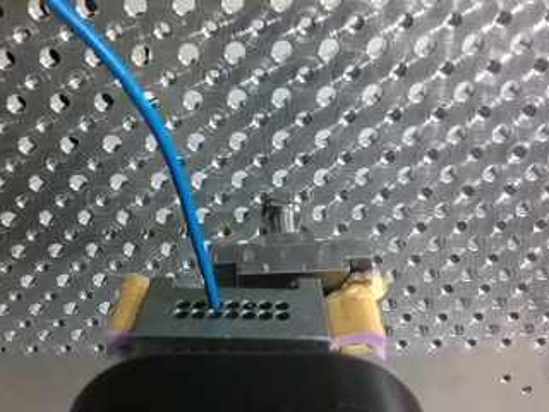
The depth of the surface at (165, 42) is 220 millimeters.
Judging by eye, the surface at (343, 220) is 265 millimeters from the camera.
The image puts the surface at (354, 50) at a depth of 224 millimeters.
In camera coordinates, the surface at (500, 175) has a depth of 255 millimeters.
